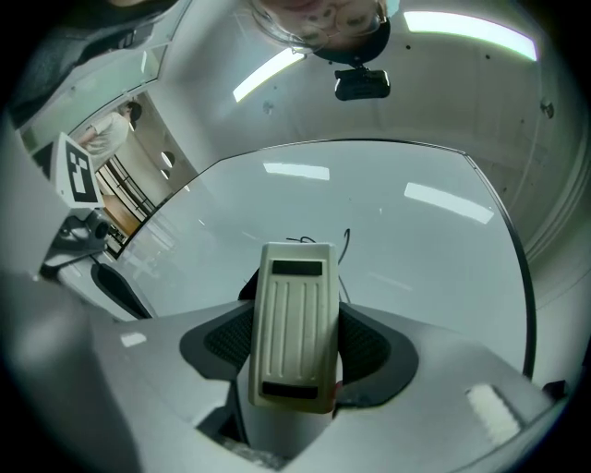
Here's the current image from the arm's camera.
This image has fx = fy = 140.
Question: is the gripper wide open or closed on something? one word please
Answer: closed

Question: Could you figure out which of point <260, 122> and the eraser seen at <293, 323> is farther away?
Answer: point <260, 122>

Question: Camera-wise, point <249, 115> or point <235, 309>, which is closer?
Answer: point <235, 309>

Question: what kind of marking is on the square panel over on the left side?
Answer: a black and white blocky tag pattern

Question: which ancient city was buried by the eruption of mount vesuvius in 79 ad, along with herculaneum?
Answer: pompeii

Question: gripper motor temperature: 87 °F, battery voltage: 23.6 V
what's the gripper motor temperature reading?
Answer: 87 °F

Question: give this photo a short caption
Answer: a robot gripper holds a pale ridged block above a shiny white surface.

